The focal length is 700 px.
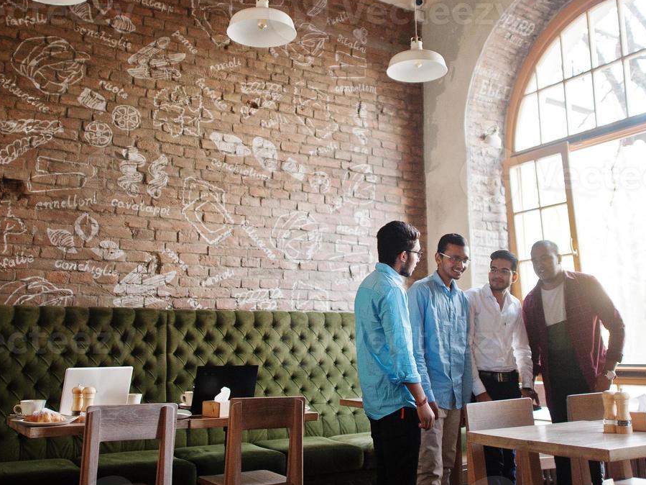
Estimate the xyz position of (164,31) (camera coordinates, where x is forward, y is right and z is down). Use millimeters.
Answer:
(6022, -1364, -1824)

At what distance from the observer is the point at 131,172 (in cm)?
572

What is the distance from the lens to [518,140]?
7.01m

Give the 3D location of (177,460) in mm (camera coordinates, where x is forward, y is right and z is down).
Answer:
(4714, -942, 1411)

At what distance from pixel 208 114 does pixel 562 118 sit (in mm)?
3315

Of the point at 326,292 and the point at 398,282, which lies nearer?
the point at 398,282

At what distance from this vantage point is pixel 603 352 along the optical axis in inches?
182

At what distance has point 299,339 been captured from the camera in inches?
240

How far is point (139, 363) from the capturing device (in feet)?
17.6

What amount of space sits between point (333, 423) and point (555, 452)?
137 inches

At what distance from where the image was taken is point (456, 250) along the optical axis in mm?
4124

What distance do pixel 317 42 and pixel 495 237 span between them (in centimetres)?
261

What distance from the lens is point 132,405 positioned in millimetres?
3397

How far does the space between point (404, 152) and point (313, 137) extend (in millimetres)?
1135

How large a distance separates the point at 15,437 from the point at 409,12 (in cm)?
556

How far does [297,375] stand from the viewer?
597 centimetres

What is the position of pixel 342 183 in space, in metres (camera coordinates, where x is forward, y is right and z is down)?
(6.79, 0.19, -0.58)

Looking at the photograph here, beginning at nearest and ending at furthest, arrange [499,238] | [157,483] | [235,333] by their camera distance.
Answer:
1. [157,483]
2. [235,333]
3. [499,238]

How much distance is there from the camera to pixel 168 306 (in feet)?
18.9

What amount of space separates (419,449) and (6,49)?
166 inches

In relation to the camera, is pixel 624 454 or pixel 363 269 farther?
pixel 363 269

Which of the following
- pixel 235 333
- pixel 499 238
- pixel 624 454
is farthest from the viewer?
pixel 499 238

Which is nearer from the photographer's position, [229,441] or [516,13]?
[229,441]
